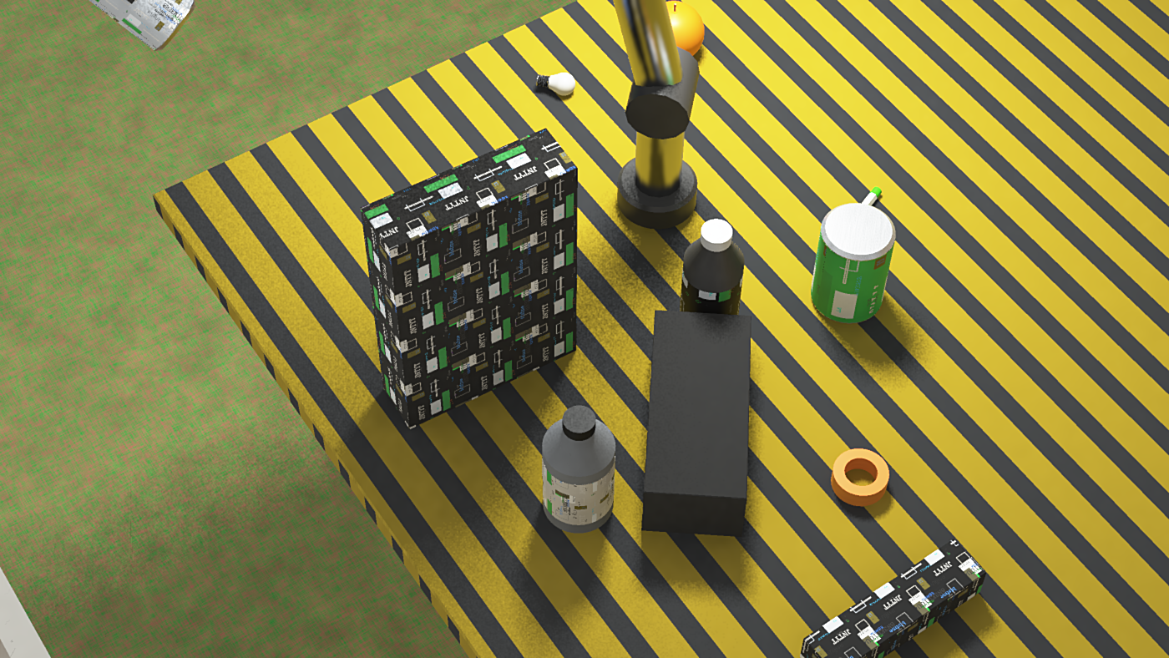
Where along the depth axis is the bottle at (578, 471), counting from the camera? Reply in plain English.
=> Maybe 1.78 meters.
What distance separates the surface at (309, 449) from the camera? Reply in plain English.
=> It's roughly 2.87 meters from the lens.
Camera distance of the box at (474, 275)? Reply in plain English.
=> Around 1.81 meters.
Estimate the camera's range to the bulb at (558, 83). Reply in plain English.
=> That's 2.19 meters.
In terms of depth, which comes first from the camera: the surface at (886, 272) or the surface at (250, 51)? Reply in plain English.
=> It looks like the surface at (886, 272) is nearer.
Relative to the camera, is the surface at (686, 362) nearer than the surface at (143, 44)? (yes/no)
=> yes
In terms of distance to the camera, which is greater: the surface at (282, 22) or the surface at (488, 144)? Reply in plain English.
=> Looks like the surface at (282, 22).
